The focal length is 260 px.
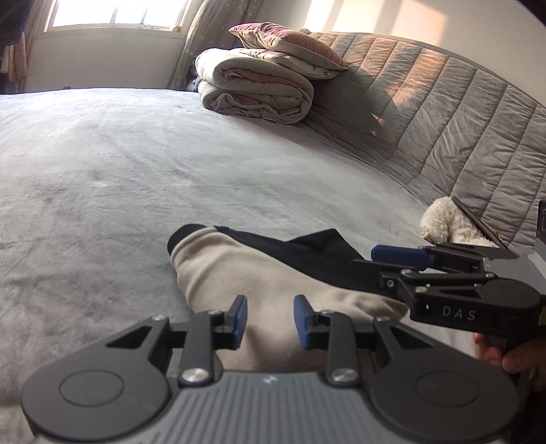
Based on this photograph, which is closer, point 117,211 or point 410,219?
point 117,211

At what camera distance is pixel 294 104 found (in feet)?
3.477

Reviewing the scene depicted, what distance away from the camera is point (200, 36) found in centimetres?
165.6

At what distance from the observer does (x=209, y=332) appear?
0.276 ft

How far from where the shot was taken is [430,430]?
35 mm

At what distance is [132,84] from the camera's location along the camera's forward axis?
1783mm

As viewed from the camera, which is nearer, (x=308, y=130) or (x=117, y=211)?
(x=117, y=211)

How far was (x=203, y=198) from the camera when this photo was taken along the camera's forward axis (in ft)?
1.243

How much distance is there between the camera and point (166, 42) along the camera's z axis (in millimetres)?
1666

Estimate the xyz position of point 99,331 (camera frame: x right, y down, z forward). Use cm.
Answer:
(-13.6, 7.3, 16.4)

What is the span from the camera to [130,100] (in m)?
0.810

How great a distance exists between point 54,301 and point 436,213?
0.765 m

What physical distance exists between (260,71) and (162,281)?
1.021 meters

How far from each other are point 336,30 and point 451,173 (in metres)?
1.179

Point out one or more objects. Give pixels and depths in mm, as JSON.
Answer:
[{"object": "grey bed", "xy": [137, 164], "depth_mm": 402}]

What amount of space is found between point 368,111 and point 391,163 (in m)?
0.281

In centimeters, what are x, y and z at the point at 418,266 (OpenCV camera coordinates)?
(12.8, 2.2, 19.2)

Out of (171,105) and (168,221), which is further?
(171,105)
